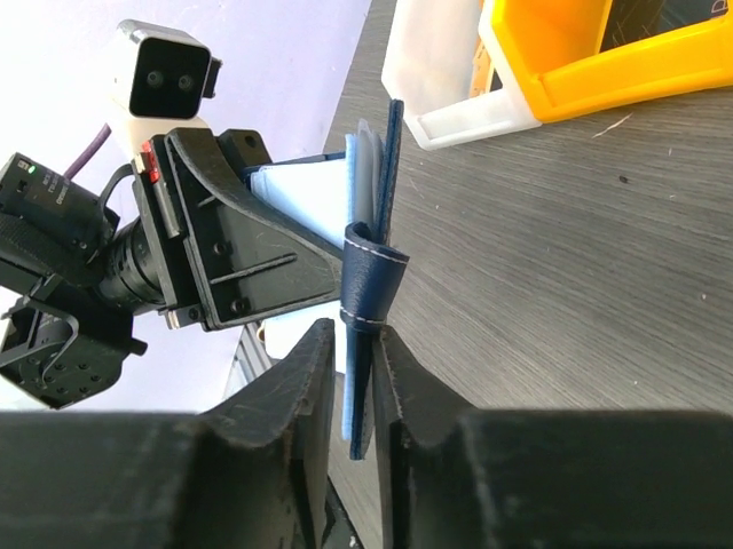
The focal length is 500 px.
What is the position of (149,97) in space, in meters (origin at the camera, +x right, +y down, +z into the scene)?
(-0.111, -0.090, 0.251)

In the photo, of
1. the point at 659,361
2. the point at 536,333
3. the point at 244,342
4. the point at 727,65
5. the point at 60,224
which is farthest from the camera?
the point at 244,342

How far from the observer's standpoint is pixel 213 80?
11.02 inches

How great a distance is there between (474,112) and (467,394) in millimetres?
194

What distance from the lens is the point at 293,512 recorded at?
6.6 centimetres

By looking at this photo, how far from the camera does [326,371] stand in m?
0.114

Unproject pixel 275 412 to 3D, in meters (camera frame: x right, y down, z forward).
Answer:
(-0.015, 0.022, 0.079)

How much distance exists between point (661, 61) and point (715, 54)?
2.2 centimetres

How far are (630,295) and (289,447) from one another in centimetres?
24.8

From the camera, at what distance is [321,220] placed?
0.216m

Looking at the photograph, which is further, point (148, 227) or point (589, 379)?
point (589, 379)

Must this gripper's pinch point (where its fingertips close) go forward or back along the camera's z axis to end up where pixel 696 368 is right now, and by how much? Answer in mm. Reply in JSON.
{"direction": "forward", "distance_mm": 77}

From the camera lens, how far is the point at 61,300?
29.3 centimetres

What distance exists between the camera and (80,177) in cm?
60.9

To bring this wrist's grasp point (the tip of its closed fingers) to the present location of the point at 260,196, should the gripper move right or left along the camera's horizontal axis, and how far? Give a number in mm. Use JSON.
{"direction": "left", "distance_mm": 46}

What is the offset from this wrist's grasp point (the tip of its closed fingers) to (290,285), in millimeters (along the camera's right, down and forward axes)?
(-30, -12, 72)

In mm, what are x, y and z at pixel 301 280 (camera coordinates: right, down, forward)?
(-29, 3, 218)

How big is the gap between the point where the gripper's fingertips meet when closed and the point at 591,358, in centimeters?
18.1

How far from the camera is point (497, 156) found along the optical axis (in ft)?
1.211

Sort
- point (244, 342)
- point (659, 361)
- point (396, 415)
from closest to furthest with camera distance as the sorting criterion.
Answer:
1. point (396, 415)
2. point (659, 361)
3. point (244, 342)

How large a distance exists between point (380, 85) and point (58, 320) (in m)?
0.401

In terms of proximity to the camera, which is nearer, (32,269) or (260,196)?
(260,196)

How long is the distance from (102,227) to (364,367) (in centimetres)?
21.9

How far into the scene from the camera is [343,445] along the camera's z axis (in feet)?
1.578

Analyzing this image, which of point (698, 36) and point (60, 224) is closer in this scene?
point (698, 36)

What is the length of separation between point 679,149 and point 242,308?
0.234m

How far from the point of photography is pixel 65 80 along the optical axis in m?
0.566
